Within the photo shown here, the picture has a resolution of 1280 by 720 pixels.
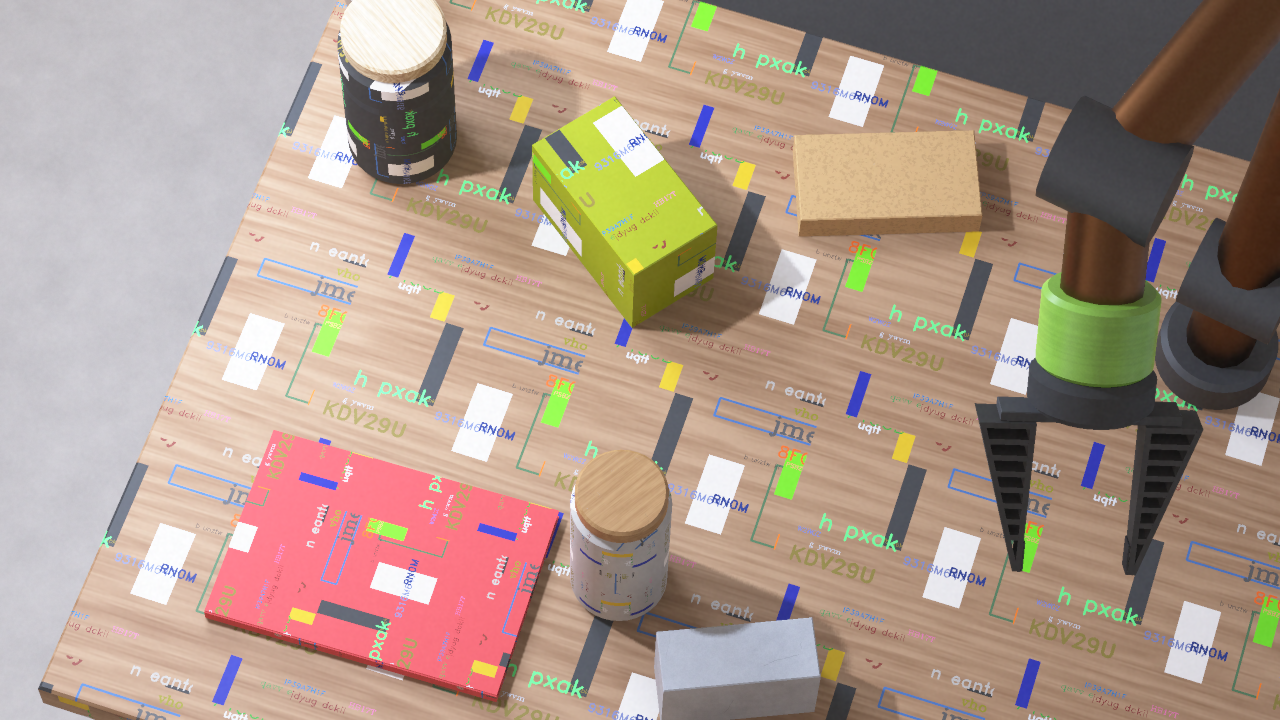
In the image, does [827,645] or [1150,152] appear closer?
[1150,152]

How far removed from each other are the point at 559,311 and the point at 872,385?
0.726 ft

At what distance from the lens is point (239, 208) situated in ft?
10.54

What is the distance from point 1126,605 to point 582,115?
0.49 meters

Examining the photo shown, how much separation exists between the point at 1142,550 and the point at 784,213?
1.714 feet

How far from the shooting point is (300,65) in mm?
3282

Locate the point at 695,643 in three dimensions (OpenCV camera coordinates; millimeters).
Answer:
(35, 181, 2213)

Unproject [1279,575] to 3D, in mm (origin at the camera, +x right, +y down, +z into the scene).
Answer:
(427, 144, 2312)

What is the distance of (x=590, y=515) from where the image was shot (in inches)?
85.23

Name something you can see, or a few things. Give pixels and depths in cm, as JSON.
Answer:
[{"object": "book", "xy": [383, 565], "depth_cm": 229.1}]

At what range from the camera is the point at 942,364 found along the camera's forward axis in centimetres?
237.6

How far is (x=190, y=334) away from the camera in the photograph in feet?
10.35

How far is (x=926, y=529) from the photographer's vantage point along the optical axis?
2.32 metres

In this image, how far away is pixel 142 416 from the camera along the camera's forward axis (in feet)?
10.23

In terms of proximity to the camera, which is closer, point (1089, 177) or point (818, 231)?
point (1089, 177)

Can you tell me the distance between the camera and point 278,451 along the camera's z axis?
2.33 meters

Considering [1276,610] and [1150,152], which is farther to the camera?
[1276,610]

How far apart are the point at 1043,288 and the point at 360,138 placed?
2.061 feet
